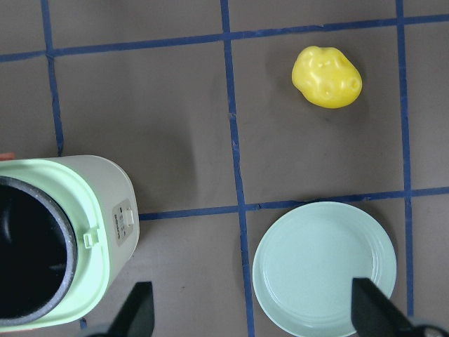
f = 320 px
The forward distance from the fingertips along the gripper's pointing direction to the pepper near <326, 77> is 25.9 cm.
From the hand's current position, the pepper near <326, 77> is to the right.
